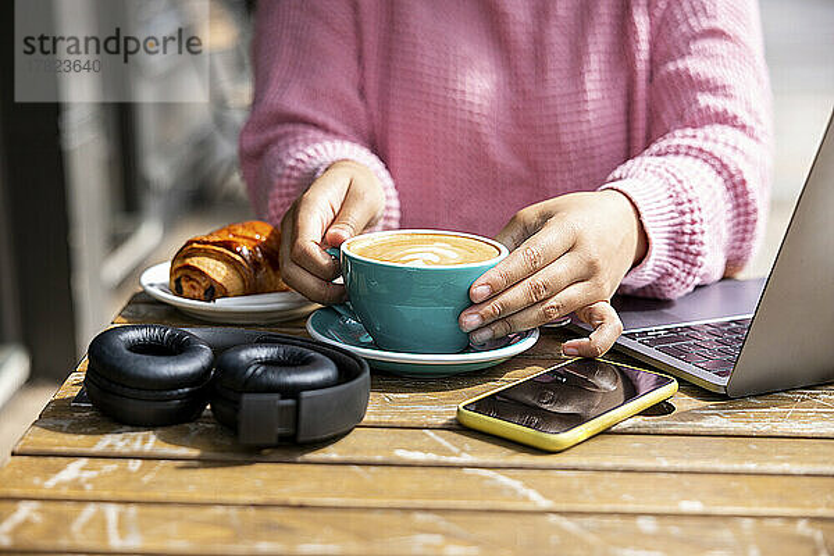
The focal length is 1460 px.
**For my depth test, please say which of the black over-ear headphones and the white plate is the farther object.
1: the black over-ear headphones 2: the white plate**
2

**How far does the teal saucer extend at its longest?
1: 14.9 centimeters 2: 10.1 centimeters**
1

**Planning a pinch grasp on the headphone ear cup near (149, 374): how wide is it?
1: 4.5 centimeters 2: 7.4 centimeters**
2

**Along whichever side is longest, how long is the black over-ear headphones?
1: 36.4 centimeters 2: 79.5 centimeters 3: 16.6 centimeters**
3

